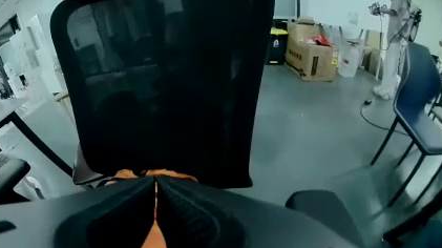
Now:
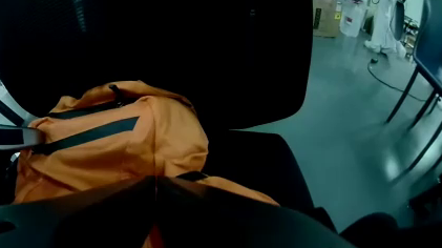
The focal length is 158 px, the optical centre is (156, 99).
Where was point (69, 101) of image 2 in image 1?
[132, 174]
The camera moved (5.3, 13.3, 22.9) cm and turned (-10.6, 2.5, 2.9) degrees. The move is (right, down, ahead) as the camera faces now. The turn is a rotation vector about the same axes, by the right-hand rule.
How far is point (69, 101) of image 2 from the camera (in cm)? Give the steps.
In image 1: (132, 174)
Lens distortion: too large to triangulate
Depth by eye ~ 22.1 cm
